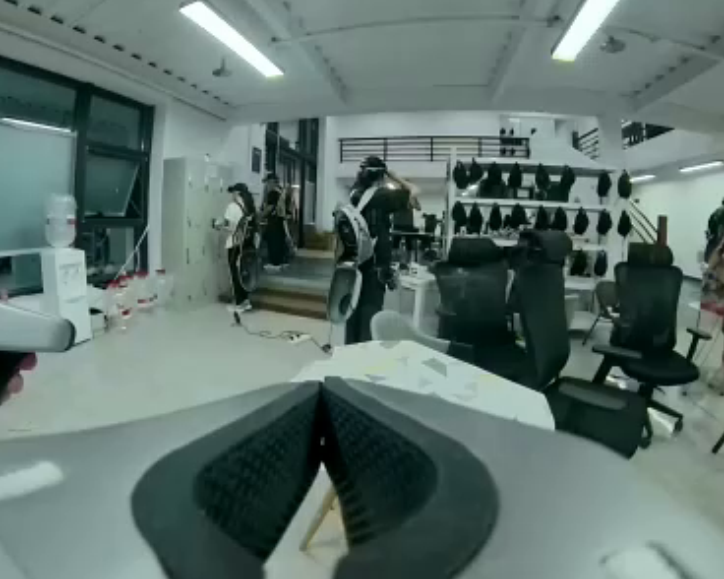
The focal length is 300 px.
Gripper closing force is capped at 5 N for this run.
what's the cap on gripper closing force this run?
The gripper closing force is capped at 5 N.
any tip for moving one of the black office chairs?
Hold the backrest and roll it slowly.
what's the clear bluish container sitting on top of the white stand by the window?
It's a large water jug on a water dispenser.
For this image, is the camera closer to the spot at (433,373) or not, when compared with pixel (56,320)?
Nope.
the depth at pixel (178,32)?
1.79 metres.
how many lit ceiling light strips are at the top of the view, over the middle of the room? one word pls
Two
